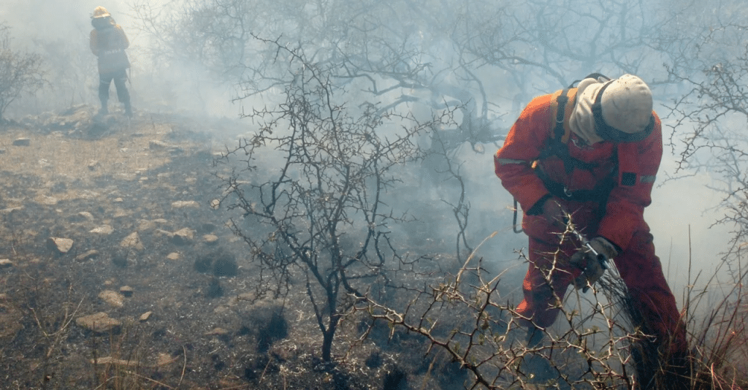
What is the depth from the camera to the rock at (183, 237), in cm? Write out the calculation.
Edges: (172, 236), (194, 236)
Real span across the line of sight ≈ 26.7 cm
Span in pixels = 194 - 172 = 22 px
Focal length ≈ 410 px
Depth = focal length × real span / span in pixels = 410 × 26.7 / 22 = 497.6 cm
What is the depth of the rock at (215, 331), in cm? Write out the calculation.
Edges: (205, 332), (228, 332)
Real span across the line of sight ≈ 18.3 cm
Span in pixels = 228 - 205 = 23 px
Depth = focal length × real span / span in pixels = 410 × 18.3 / 23 = 326.2 cm
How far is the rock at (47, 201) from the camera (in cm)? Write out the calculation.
Edges: (34, 199), (57, 201)
Real span across the line of sight ≈ 30.8 cm
Span in pixels = √((57 - 34)² + (201 - 199)²) = 23 px
Depth = focal length × real span / span in pixels = 410 × 30.8 / 23 = 549.0 cm
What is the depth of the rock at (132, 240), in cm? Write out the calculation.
Edges: (119, 244), (142, 244)
Real span across the line of sight ≈ 26.3 cm
Span in pixels = 142 - 119 = 23 px
Depth = focal length × real span / span in pixels = 410 × 26.3 / 23 = 468.8 cm
